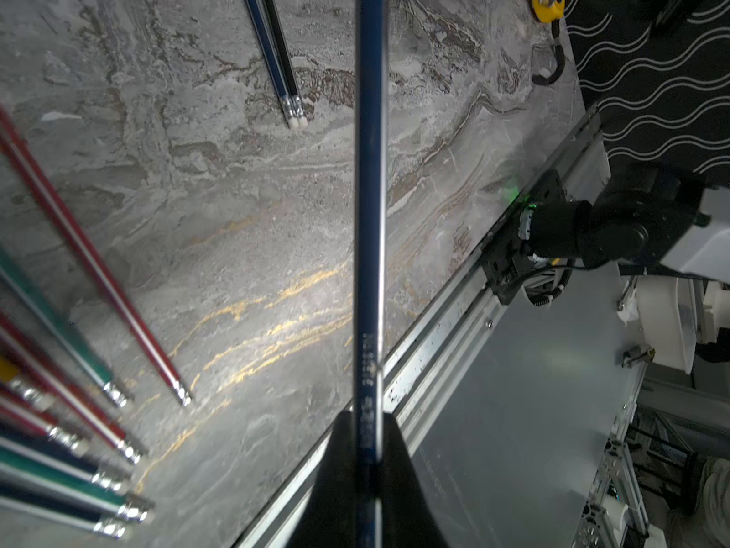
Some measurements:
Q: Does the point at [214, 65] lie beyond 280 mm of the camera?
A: No.
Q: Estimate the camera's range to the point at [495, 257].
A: 33.9 cm.
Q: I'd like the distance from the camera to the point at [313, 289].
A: 22.8 cm.
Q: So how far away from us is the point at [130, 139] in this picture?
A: 16.3 cm.
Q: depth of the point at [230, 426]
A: 20.1 cm.
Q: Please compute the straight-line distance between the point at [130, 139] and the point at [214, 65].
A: 6.4 cm.
